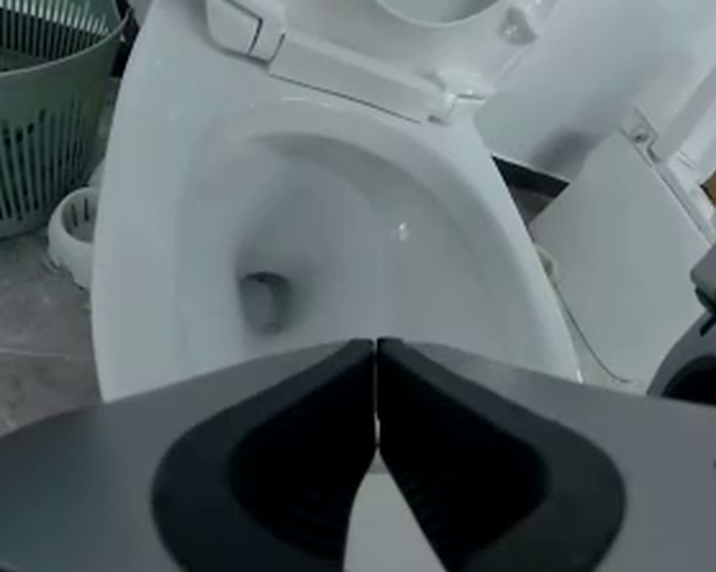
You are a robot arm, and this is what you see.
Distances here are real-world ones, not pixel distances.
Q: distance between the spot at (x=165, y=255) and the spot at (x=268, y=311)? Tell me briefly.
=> That's roughly 30.9 centimeters.
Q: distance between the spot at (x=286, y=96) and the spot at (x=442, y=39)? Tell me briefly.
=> That's roughly 16.3 centimeters.
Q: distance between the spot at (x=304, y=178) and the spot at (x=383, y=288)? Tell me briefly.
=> That's roughly 15.6 centimeters.
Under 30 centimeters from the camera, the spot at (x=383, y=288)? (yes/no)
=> no
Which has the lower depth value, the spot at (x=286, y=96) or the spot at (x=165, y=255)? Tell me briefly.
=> That would be the spot at (x=165, y=255).
